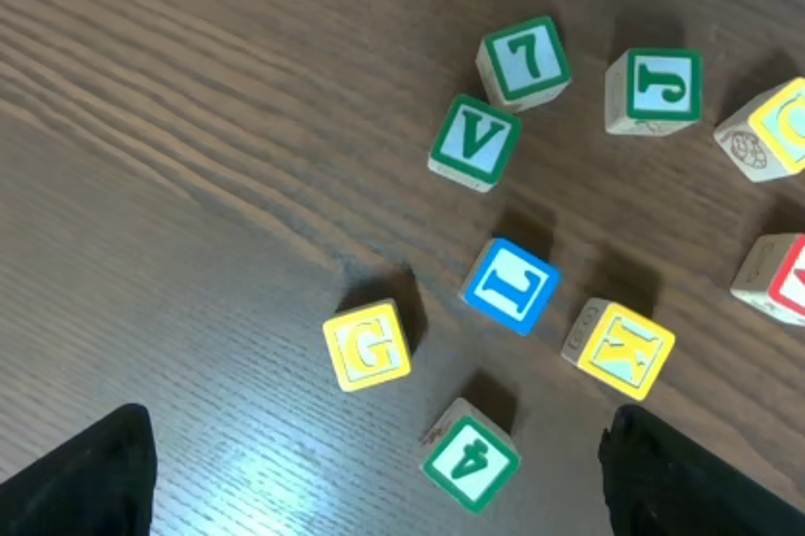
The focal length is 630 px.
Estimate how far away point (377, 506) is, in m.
0.281
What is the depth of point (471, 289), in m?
0.254
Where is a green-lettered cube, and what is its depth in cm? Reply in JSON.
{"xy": [652, 79], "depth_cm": 25.4}
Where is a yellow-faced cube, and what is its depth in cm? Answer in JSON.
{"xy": [365, 342], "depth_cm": 25.5}
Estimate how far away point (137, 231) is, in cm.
29.5
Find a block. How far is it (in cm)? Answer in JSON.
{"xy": [784, 127], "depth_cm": 24.9}
